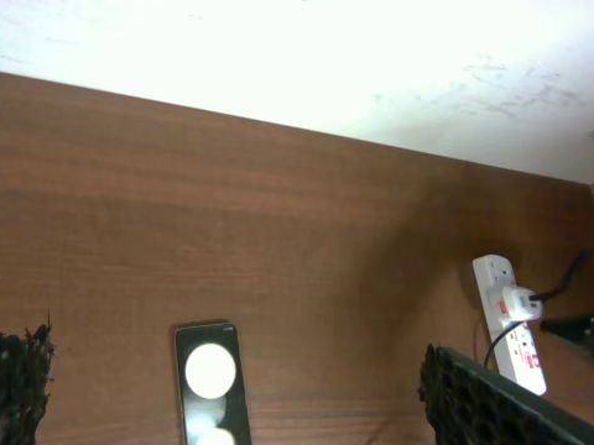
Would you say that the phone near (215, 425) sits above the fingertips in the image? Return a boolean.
false

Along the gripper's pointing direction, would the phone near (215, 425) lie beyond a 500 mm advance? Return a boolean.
false

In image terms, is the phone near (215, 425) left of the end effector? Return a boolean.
true

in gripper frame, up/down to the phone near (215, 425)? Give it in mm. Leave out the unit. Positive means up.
-303

